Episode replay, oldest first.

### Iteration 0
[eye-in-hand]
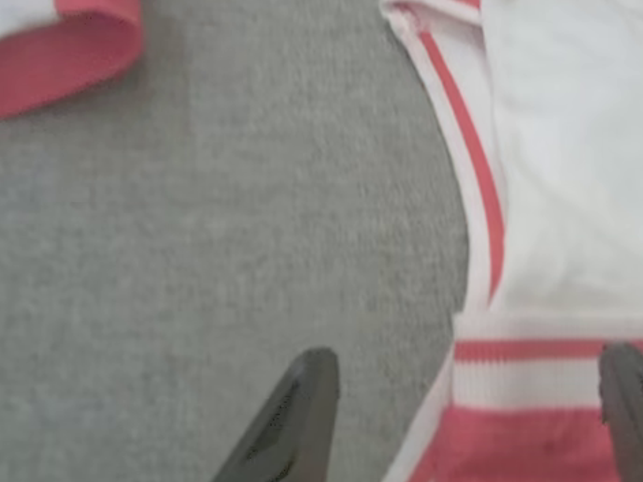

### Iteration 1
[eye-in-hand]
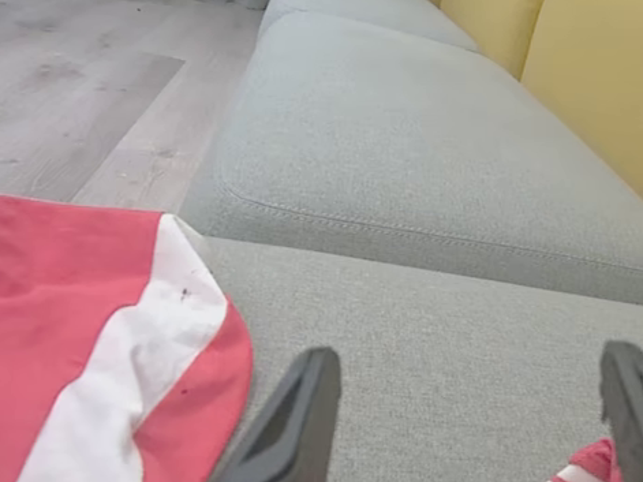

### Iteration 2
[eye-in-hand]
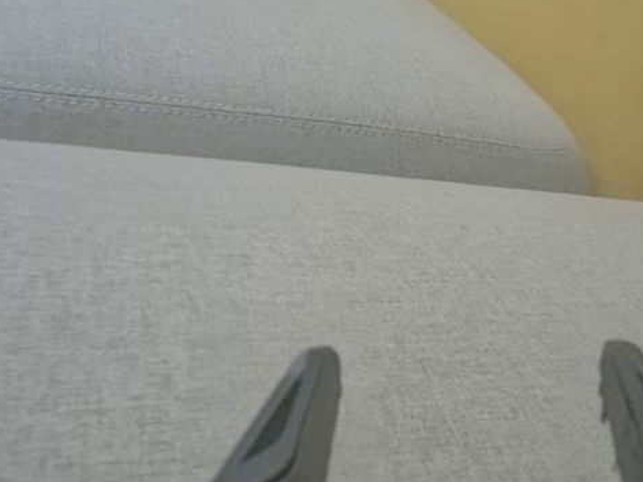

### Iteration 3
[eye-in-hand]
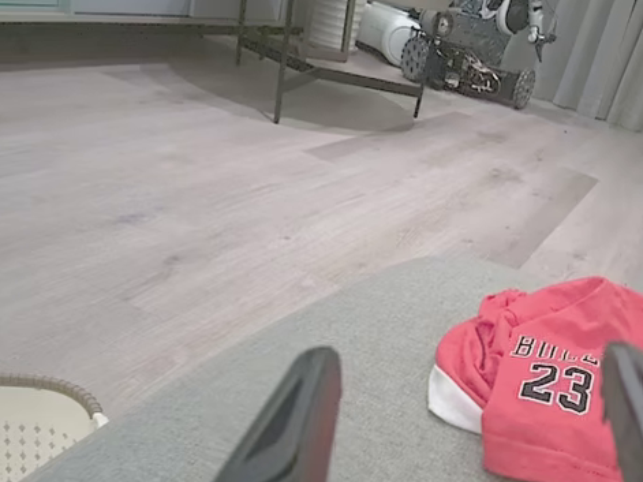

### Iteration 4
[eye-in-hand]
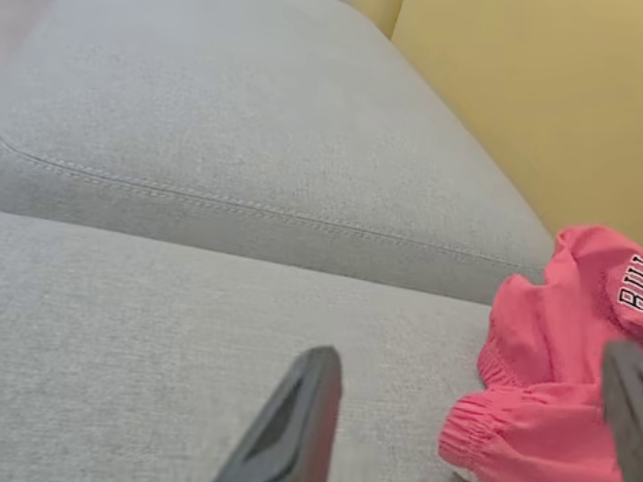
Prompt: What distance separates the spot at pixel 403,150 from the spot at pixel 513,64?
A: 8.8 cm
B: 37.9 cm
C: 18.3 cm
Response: B

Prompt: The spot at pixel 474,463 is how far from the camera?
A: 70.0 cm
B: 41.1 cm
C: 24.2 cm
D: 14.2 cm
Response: C

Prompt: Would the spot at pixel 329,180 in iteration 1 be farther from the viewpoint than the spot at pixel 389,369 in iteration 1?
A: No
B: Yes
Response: B

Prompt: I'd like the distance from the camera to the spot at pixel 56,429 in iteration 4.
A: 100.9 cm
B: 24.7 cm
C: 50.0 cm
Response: B

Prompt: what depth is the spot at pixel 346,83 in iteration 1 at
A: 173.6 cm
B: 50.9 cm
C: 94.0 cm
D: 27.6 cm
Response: C

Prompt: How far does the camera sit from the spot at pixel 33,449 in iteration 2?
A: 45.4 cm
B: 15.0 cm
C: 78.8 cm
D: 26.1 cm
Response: B

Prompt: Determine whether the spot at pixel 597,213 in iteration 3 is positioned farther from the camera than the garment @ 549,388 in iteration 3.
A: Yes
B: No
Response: A

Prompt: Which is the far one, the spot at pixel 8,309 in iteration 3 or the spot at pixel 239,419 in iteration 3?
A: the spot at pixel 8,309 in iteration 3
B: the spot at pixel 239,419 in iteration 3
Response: A

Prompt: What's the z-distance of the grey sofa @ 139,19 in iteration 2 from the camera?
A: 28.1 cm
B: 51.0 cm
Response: B

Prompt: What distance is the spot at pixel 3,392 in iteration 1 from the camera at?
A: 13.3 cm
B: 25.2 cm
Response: B

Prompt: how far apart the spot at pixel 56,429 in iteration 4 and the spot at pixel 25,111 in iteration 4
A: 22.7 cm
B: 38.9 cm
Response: B

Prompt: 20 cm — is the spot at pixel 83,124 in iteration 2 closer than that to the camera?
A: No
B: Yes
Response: A

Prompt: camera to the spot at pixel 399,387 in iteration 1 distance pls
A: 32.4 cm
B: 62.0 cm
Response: A

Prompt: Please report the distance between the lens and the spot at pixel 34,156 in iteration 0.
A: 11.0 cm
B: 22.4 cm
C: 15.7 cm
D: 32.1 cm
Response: C

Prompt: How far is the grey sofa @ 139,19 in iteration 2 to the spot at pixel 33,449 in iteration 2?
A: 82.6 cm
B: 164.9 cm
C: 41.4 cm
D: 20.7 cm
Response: C

